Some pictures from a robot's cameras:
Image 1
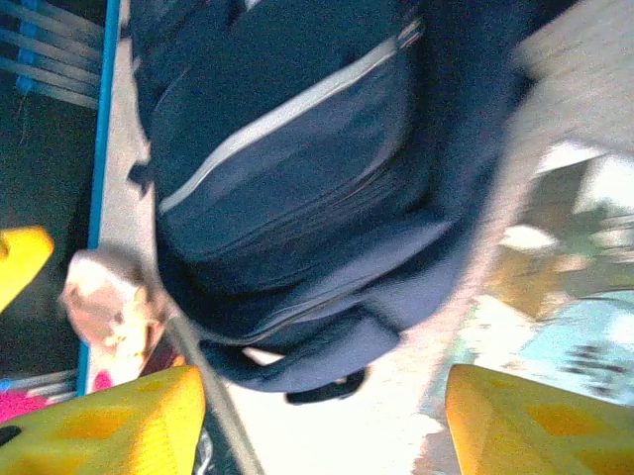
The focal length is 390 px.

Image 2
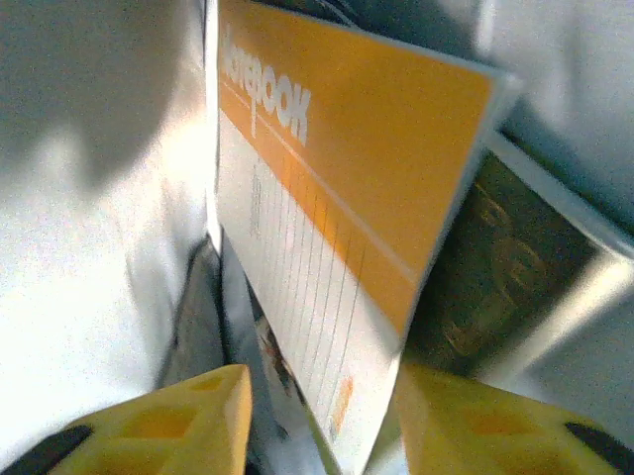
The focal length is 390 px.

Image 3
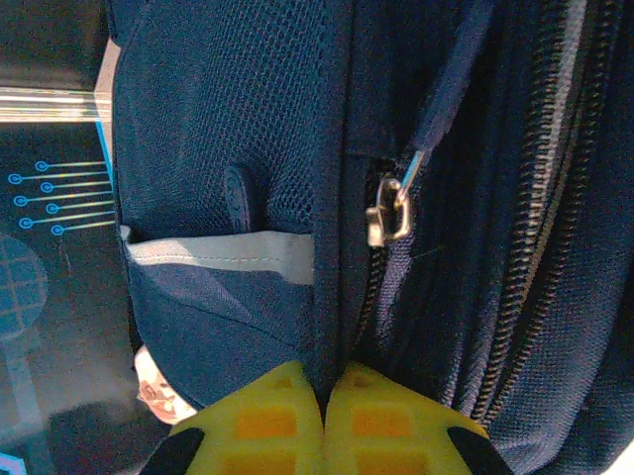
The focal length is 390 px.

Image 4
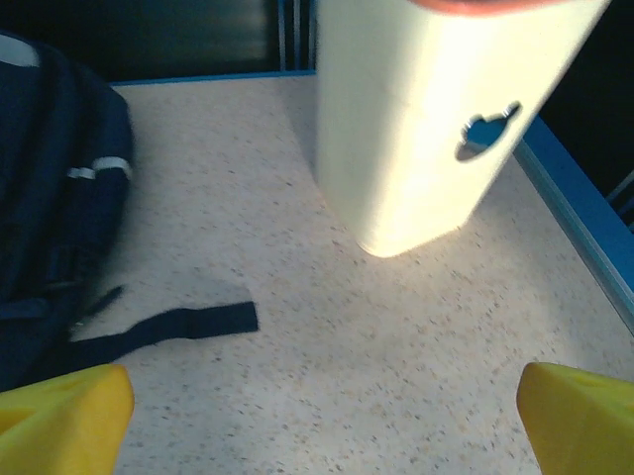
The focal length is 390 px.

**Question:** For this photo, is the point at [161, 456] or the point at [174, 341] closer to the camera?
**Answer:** The point at [161, 456].

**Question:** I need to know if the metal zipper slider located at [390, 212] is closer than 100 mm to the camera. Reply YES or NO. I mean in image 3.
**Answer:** YES.

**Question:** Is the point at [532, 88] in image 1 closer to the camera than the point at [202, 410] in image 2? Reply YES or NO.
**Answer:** NO.

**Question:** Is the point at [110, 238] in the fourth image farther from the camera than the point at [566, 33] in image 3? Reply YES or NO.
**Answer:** YES.

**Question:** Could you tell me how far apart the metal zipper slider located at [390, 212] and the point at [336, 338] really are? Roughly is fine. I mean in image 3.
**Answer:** 27 mm.

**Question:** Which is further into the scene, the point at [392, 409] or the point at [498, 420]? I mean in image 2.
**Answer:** The point at [392, 409].

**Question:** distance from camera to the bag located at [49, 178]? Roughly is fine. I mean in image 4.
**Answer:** 289 mm.

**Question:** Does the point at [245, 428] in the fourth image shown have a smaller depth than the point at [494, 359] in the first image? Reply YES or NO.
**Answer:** NO.

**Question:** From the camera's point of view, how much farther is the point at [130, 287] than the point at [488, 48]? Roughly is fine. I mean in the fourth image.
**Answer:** 117 mm.

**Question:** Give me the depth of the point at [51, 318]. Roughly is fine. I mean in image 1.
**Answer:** 580 mm.

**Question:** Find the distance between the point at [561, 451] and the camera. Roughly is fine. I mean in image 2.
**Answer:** 56 mm.

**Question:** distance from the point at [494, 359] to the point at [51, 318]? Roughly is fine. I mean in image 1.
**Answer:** 624 mm.

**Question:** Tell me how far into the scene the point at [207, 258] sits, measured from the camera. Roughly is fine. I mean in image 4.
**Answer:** 318 mm.

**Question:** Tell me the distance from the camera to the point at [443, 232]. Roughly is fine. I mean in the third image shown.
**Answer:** 83 mm.

